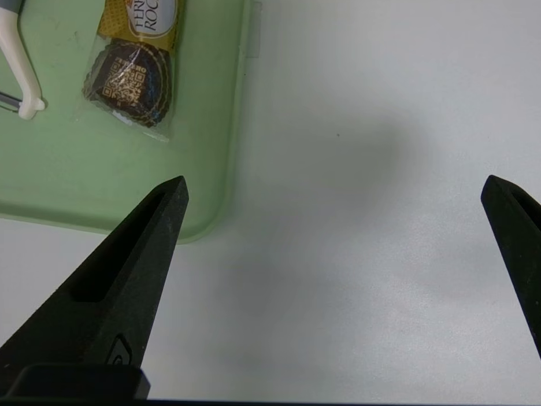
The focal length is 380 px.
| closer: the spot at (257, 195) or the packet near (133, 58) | the packet near (133, 58) |
